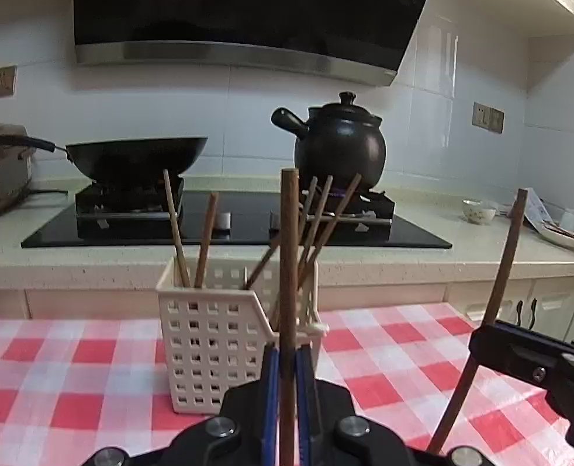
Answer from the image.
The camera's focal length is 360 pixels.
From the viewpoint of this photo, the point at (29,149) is 29.3 in away.
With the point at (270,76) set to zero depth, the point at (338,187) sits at -8.9 in.
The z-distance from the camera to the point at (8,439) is 9.2 in.
